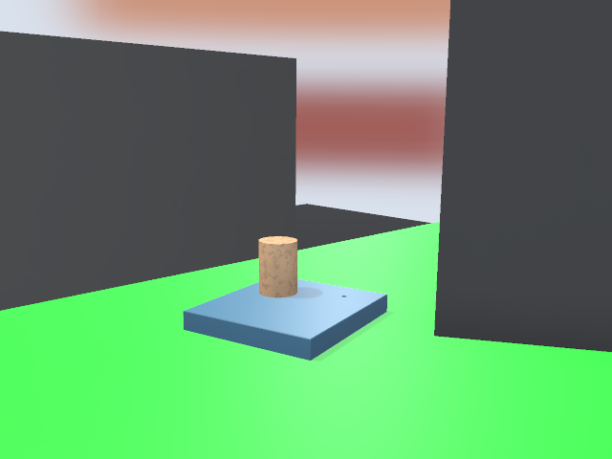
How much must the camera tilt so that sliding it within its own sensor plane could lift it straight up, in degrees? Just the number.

11

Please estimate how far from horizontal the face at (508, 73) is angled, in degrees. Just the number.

90

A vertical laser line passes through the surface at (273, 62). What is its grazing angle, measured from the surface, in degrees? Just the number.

0

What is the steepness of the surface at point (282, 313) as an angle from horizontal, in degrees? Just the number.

0

